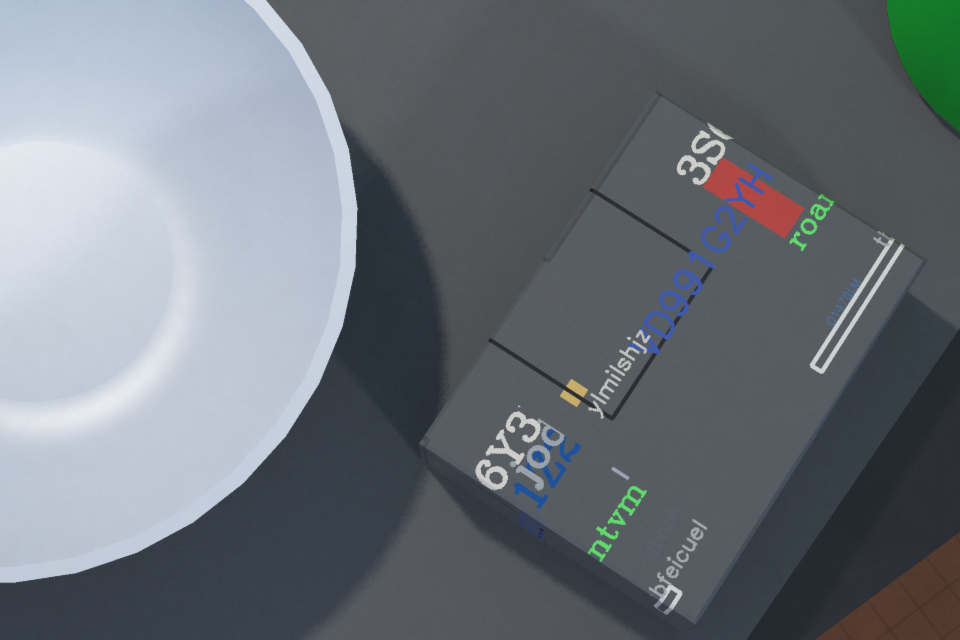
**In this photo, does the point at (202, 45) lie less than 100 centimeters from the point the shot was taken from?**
Yes

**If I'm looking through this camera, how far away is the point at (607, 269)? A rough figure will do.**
45 centimeters

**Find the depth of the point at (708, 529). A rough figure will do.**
44 centimeters

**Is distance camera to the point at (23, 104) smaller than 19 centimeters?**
No

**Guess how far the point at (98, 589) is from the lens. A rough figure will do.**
46 centimeters

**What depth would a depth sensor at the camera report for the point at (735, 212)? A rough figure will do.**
45 centimeters

